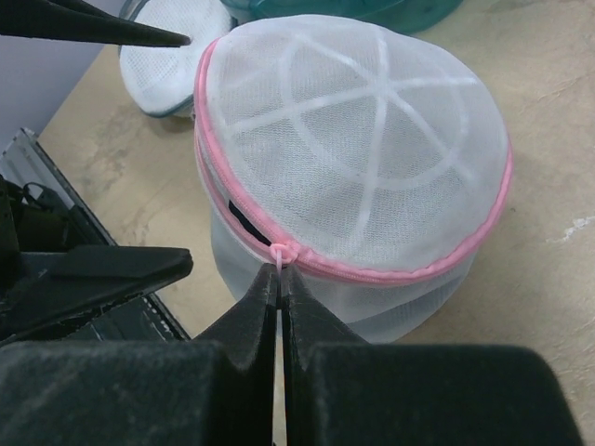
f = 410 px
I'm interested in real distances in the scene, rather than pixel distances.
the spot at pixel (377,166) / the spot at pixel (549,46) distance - 22.0 centimeters
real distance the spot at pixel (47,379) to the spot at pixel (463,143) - 18.9 centimeters
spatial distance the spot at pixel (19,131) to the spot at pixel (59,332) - 64.9 centimeters
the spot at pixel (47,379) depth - 3.1 centimeters
